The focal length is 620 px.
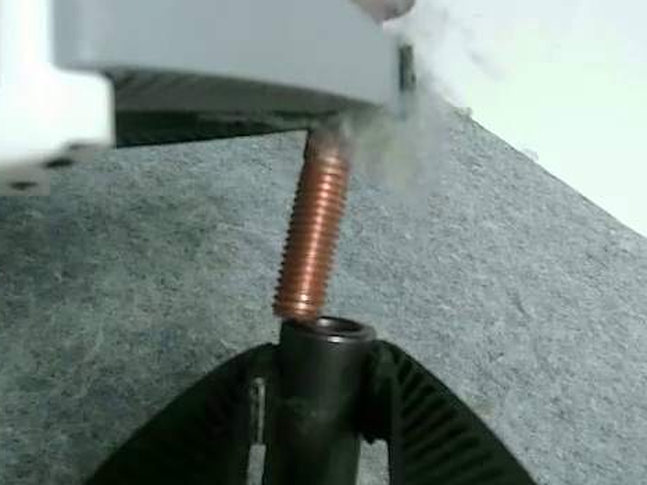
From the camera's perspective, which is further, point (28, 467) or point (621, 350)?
point (621, 350)

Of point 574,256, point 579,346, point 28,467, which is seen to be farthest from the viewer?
point 574,256

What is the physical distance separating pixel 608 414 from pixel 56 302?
9.75 inches

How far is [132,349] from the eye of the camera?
9.38 inches

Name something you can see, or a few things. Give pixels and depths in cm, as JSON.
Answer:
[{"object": "bolt", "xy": [314, 242], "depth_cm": 10.8}, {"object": "dark sleeve", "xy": [314, 425], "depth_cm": 11.0}]

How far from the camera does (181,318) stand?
0.256 m

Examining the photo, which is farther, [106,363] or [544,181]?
[544,181]

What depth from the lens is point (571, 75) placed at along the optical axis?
436 millimetres

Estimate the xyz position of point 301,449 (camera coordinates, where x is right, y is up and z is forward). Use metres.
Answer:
(-0.004, -0.036, 0.110)

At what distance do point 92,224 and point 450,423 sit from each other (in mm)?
220

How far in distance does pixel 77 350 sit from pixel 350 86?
0.177 metres

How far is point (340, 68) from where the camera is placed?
9.1cm

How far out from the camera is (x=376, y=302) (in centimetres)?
29.9

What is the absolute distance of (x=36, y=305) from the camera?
24.0 cm

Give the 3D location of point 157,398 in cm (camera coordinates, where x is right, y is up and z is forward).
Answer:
(-5.9, -5.5, 22.7)

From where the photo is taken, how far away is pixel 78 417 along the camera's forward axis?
21.3 cm

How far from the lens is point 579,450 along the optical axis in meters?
0.269
